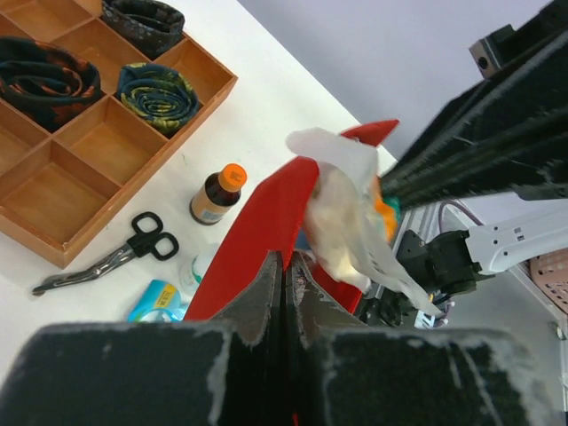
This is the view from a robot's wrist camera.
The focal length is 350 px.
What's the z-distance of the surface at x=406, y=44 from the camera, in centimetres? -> 64.4 cm
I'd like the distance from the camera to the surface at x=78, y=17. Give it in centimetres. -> 43.3 cm
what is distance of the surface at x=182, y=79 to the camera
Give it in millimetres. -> 437 mm
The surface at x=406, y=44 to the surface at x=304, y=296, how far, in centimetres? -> 68.1 cm
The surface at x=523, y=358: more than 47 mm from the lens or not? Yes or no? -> No
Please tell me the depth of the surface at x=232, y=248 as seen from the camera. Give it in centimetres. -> 16.5 cm
